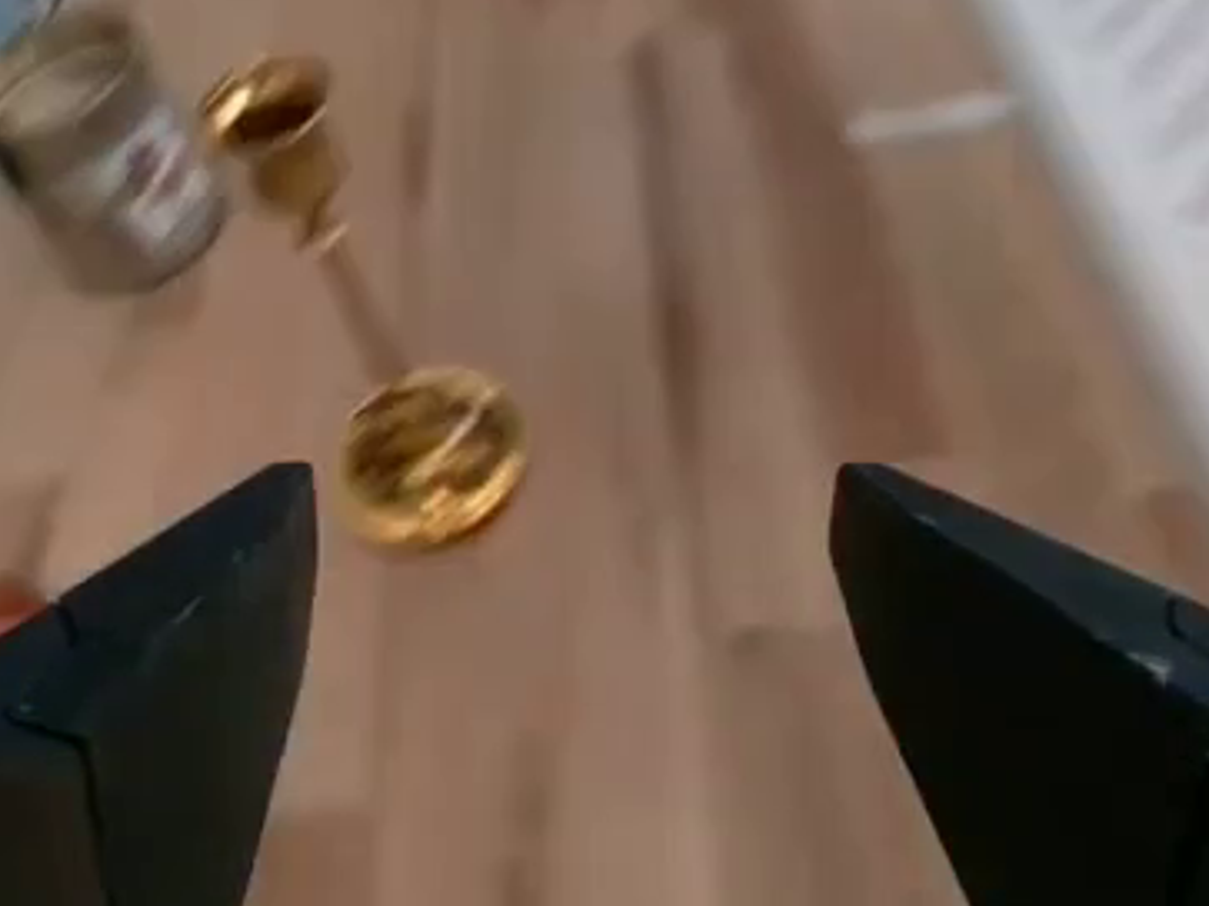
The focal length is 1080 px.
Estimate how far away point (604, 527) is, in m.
0.342
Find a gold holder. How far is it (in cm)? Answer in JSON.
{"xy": [431, 448], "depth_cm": 36.2}
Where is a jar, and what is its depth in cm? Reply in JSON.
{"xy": [78, 118], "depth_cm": 39.4}
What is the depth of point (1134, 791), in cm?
6.5
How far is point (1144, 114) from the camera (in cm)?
40.2
